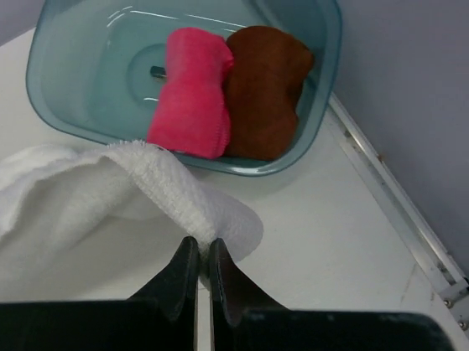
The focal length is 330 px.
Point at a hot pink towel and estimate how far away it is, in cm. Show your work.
Location: (190, 125)
Edge pixels: (185, 151), (210, 33)
Span in the image = √((210 - 185)² + (151 - 33)²) = 121 px
Real span ≈ 14.2 cm
Depth = focal length × real span / span in the image = 330 × 14.2 / 121 = 38.7 cm
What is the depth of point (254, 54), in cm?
38.4
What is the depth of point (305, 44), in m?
0.408
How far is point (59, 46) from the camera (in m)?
0.421
